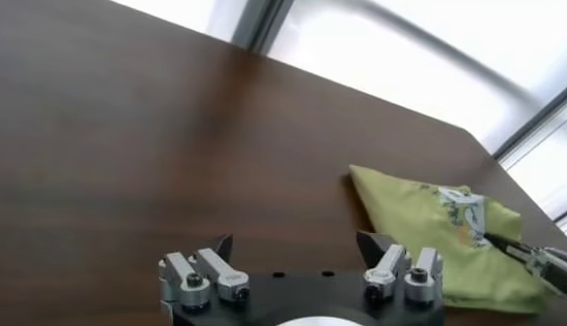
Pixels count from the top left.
> the camera and point <279, 24> less than 2000 millimeters apart?
Yes
> Okay, point <345, 12> versus point <256, 216>: which one's closer to the camera? Use a full sentence.
Comparing point <345, 12> and point <256, 216>, the smaller distance from the camera belongs to point <256, 216>.
> Quick check: how far is point <325, 236> from point <332, 257>? Use a full sentence.
The straight-line distance between point <325, 236> and point <332, 257> is 25 millimeters.
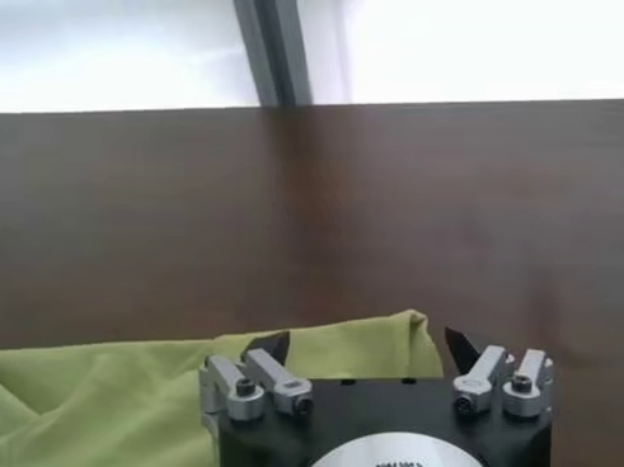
> the camera and point <47, 298> less than 150 millimeters apart?
No
> Okay, point <441, 339> versus point <52, 74>: which one's closer to the camera? Use a full sentence.
Comparing point <441, 339> and point <52, 74>, the smaller distance from the camera belongs to point <441, 339>.
> Quick check: how far is point <441, 339> from point <458, 99>? Use a full sentence.
The straight-line distance between point <441, 339> and point <458, 99> is 529 millimeters.
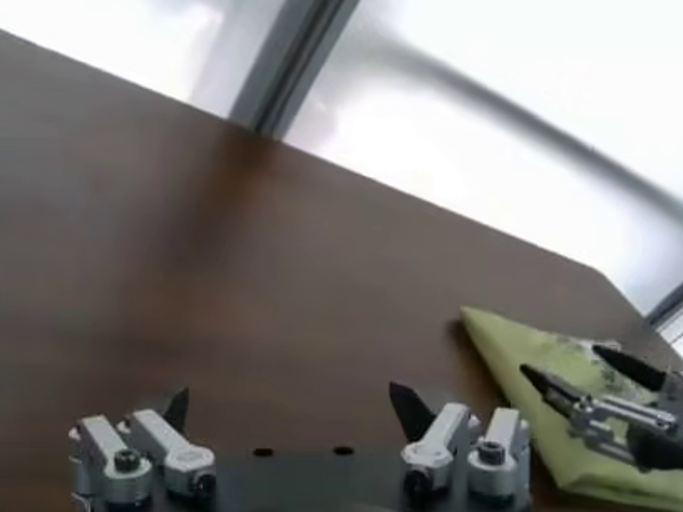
> the camera and point <461, 220> less than 620 millimeters apart?
No
> Okay, point <469, 327> versus point <673, 258>: which one's closer to the camera? Use a full sentence.
Comparing point <469, 327> and point <673, 258>, the smaller distance from the camera belongs to point <469, 327>.
> Quick check: how far is point <469, 327> from point <193, 343>? Use a full sentence.
The straight-line distance between point <469, 327> and point <193, 343> is 306 millimeters.
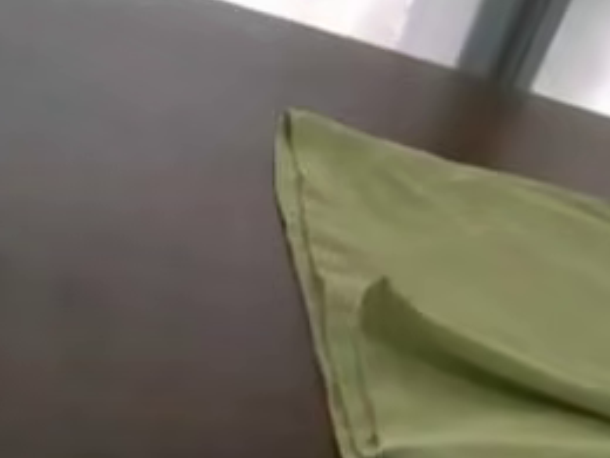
> the camera and point <10, 109> less than 300 millimeters apart?
No
> Okay, point <346, 243> versus point <362, 1>: which one's closer to the camera? Use a full sentence.
Comparing point <346, 243> and point <362, 1>, the smaller distance from the camera belongs to point <346, 243>.
> Quick check: how far is point <357, 182> from point <62, 153>? Use a full sentence.
The straight-line distance between point <357, 182> and point <62, 153> is 159 millimeters.
